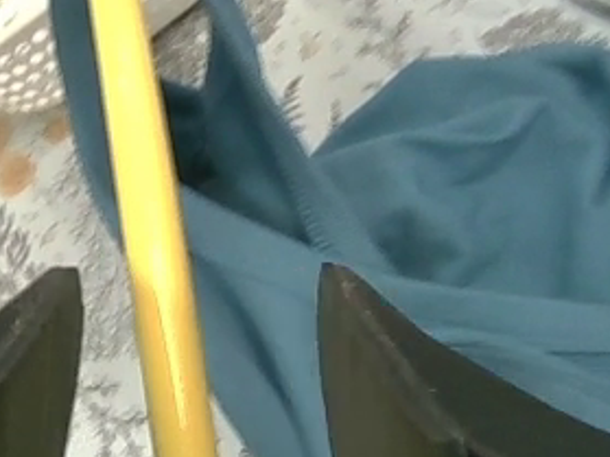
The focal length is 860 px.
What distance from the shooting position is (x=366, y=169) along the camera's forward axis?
1.241ft

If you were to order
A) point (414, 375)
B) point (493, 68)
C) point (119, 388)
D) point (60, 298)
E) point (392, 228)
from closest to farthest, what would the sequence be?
point (414, 375)
point (60, 298)
point (392, 228)
point (493, 68)
point (119, 388)

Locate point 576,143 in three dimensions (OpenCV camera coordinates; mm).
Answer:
(108, -35, 358)

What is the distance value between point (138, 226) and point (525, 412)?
8.9cm

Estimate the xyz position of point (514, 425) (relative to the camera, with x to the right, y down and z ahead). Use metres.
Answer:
(0.019, 0.018, 0.083)

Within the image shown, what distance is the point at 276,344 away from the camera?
33.3 cm

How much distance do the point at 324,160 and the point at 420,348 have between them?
29.1 centimetres

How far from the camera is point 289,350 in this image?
0.332m

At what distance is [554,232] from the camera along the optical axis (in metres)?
0.351

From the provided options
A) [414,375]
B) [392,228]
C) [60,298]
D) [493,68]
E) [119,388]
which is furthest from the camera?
[119,388]

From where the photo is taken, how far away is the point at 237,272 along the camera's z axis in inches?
13.44

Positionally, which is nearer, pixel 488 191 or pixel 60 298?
pixel 60 298

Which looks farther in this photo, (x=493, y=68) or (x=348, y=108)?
(x=348, y=108)

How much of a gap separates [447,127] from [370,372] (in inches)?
11.27

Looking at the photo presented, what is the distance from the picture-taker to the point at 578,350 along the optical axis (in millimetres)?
336

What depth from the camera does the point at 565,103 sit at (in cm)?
36.8

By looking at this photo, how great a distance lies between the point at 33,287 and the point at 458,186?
26.5cm

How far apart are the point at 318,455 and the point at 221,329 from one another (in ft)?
0.202

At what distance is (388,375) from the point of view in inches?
3.84

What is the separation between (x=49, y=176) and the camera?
1.617 feet

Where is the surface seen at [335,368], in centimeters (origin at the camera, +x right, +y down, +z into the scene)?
(0.4, 2.1, 13.1)

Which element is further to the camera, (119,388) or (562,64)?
(119,388)

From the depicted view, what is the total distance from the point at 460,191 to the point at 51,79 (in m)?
0.249
